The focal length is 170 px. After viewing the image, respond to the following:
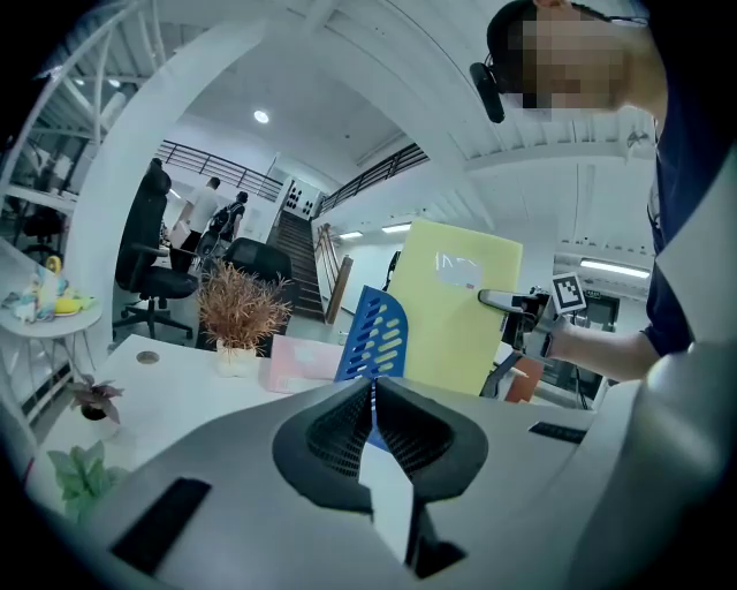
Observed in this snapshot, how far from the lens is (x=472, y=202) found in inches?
82.72

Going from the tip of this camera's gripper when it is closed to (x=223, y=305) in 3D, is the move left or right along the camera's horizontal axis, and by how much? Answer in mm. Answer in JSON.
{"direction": "left", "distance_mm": 306}

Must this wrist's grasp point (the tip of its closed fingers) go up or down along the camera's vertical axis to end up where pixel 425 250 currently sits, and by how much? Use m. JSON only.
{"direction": "up", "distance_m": 0.140}

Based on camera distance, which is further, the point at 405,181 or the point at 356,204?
the point at 356,204

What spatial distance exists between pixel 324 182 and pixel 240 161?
10.892ft

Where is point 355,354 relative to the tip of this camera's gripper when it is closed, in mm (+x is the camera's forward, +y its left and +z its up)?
(217, 35, -64)

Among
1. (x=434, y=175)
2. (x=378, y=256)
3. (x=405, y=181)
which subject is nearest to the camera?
(x=434, y=175)

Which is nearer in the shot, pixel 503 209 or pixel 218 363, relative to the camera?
pixel 218 363

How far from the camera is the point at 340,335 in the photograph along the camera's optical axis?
253.7 cm

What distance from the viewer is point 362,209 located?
12.163 feet

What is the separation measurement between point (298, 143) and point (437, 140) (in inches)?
231.28

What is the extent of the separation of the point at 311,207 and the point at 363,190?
4830 mm

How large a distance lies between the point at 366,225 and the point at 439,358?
4667 mm

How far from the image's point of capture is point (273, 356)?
16.31 inches

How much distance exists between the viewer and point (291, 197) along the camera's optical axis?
21.598 ft

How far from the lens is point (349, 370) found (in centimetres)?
32.6

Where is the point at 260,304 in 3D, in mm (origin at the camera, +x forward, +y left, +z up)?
(340, 234, -23)

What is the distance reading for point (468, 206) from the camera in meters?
2.402

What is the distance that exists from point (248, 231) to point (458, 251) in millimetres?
6128

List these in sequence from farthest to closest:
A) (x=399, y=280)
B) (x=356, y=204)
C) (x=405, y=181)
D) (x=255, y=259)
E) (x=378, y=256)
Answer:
(x=378, y=256) → (x=356, y=204) → (x=405, y=181) → (x=255, y=259) → (x=399, y=280)

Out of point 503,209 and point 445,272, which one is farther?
point 503,209

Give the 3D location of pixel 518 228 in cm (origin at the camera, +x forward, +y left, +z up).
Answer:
(203.3, -222.8, 97.5)

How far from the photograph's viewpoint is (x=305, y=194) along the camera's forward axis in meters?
6.820

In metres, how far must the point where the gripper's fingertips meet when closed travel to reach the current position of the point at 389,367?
0.214

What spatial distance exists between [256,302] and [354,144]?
6.797m

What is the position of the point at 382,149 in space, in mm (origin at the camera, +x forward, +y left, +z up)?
(4566, -428, 4593)

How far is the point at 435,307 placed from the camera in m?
0.307
